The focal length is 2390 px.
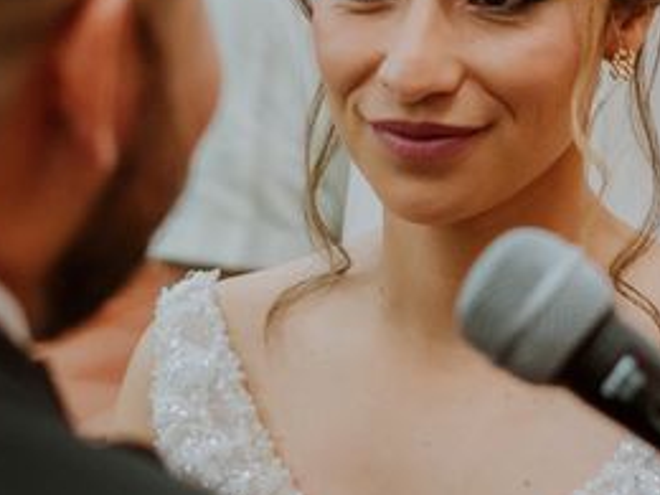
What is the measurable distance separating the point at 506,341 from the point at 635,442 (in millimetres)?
781

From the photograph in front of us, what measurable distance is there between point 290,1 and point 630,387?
1.73 m

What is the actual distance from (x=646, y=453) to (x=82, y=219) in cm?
94

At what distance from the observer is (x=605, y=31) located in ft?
7.43

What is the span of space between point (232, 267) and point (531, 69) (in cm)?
100

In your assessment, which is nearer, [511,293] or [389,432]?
[511,293]

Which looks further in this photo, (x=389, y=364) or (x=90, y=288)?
(x=389, y=364)

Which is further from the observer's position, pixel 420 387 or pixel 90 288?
pixel 420 387

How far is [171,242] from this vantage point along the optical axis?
308 cm

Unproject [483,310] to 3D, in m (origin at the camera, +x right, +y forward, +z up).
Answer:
(0.09, 1.45, -0.04)

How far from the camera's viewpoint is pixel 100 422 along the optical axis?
504 centimetres

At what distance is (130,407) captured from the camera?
2465 millimetres

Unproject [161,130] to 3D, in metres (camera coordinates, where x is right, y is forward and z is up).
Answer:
(-0.10, 1.38, 0.07)

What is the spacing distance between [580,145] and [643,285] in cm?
15

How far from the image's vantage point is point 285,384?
238 centimetres

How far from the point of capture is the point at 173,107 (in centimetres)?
138

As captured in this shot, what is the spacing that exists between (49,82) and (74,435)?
0.63 ft

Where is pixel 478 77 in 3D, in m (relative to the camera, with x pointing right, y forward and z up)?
(0.13, 2.12, 0.15)

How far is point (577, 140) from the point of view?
7.25ft

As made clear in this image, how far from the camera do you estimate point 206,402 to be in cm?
238

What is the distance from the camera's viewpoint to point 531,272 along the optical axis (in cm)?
145
